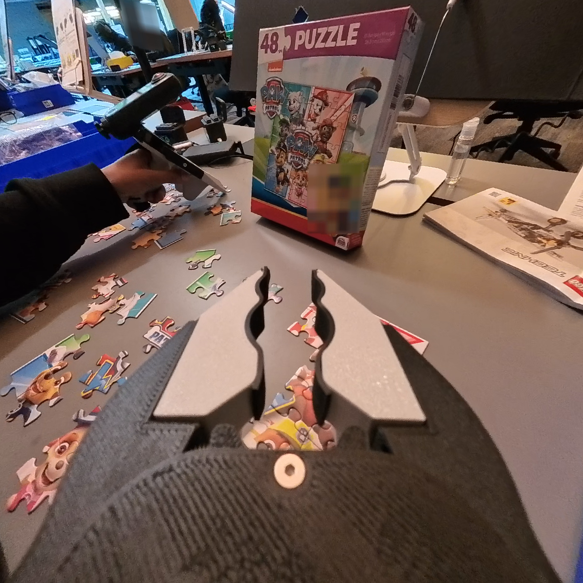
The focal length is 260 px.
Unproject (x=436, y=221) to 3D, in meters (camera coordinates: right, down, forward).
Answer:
(0.193, -0.093, 0.342)

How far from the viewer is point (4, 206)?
11.88 inches

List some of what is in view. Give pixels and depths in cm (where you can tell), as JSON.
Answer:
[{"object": "upright puzzle box", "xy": [316, 137], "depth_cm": 29.4}, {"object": "open booklet", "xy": [514, 246], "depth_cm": 29.3}, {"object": "grey table", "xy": [415, 319], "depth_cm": 25.3}, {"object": "small clear bottle", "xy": [461, 154]}, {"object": "black sleeve", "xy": [35, 219], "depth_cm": 31.8}]

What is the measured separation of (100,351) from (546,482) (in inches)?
15.22

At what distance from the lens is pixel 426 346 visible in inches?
9.13

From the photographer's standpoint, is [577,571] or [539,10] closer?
[577,571]

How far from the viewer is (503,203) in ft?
1.15

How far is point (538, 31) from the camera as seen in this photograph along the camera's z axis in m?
0.21

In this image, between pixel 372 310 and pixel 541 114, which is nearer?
pixel 372 310

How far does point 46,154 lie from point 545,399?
2.591 feet

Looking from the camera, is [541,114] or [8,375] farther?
[541,114]

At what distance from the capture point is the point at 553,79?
207mm

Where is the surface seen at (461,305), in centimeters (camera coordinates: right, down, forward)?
(17.1, 1.5, 25.7)

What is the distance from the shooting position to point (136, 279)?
13.83 inches

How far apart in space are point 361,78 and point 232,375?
0.973 ft

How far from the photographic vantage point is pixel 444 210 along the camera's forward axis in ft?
1.17

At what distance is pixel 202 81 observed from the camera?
2798 mm

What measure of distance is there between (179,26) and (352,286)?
311.6 centimetres
